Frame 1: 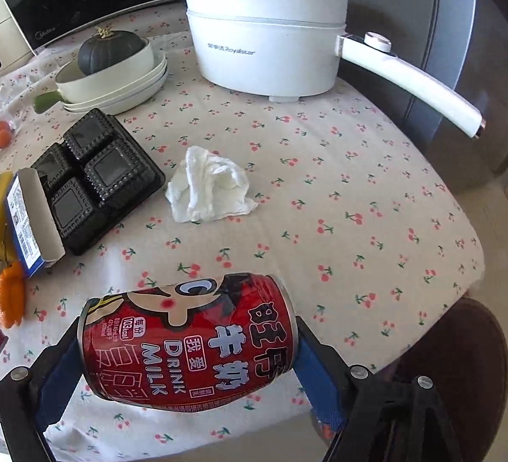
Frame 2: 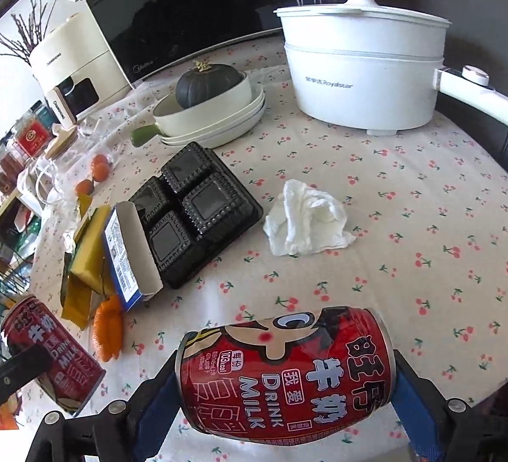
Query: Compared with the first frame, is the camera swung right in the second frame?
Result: No
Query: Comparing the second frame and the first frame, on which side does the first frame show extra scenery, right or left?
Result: Right
